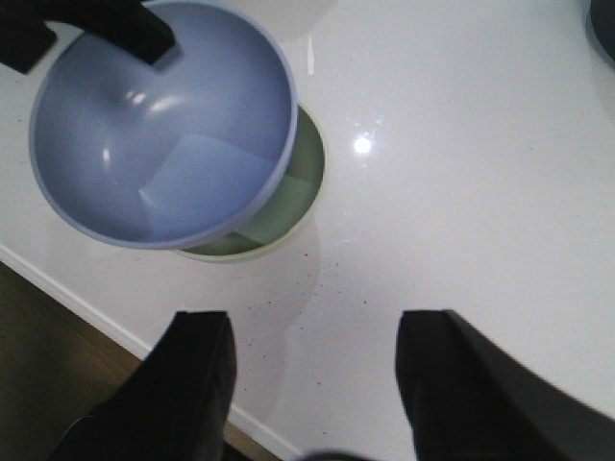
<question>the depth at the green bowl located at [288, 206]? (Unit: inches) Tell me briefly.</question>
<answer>I'd say 12.9 in.</answer>
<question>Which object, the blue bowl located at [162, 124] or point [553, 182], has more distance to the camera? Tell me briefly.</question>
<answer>Point [553, 182] is more distant.</answer>
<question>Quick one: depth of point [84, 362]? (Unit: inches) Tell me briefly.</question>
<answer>Estimated at 38.6 in.</answer>
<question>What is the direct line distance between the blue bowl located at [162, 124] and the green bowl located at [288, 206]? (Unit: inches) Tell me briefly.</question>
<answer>About 3.8 in.</answer>
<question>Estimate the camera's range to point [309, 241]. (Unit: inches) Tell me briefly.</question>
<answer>That's 13.7 in.</answer>
